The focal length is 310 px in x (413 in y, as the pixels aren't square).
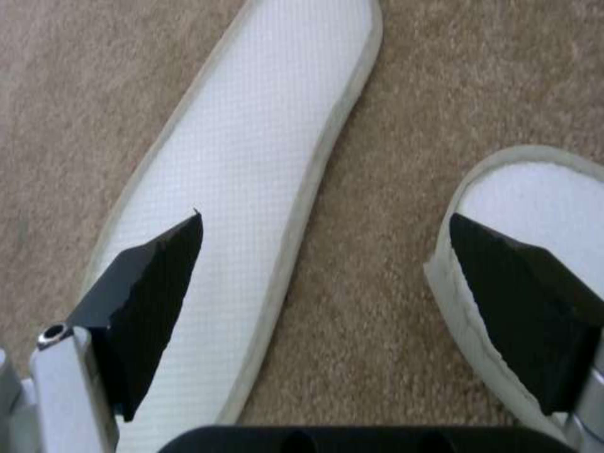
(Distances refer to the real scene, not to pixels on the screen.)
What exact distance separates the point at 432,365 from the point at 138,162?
9.24 inches

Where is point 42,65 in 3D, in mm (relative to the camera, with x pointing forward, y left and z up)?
(314, 272, 125)

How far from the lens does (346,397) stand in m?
0.150

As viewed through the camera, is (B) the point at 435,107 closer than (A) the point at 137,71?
Yes

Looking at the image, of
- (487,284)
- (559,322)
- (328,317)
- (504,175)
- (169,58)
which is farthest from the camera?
(169,58)

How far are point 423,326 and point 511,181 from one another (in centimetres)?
6.3

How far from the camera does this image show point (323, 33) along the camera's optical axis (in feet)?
0.607

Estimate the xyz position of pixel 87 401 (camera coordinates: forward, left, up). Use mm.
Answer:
(56, 40, -25)

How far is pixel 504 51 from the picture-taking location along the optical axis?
0.164 meters

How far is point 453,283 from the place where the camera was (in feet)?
0.435

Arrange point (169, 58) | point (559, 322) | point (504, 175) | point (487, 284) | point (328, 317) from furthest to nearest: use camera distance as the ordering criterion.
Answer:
point (169, 58), point (328, 317), point (504, 175), point (487, 284), point (559, 322)

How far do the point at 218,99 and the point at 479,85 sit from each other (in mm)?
154

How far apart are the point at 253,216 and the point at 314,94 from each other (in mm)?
65

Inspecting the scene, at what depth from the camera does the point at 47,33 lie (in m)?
0.321

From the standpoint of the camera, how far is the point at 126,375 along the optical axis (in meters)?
0.073

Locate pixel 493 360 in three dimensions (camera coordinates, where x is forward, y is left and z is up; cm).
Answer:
(12.0, -7.8, -4.1)

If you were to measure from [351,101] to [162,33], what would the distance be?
0.191 m

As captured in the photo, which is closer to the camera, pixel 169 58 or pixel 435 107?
pixel 435 107

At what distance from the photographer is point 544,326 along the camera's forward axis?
0.252ft

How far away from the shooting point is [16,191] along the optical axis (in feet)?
0.923

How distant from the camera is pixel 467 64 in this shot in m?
0.169

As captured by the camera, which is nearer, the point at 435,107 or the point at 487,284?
the point at 487,284

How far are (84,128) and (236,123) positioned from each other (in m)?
0.180
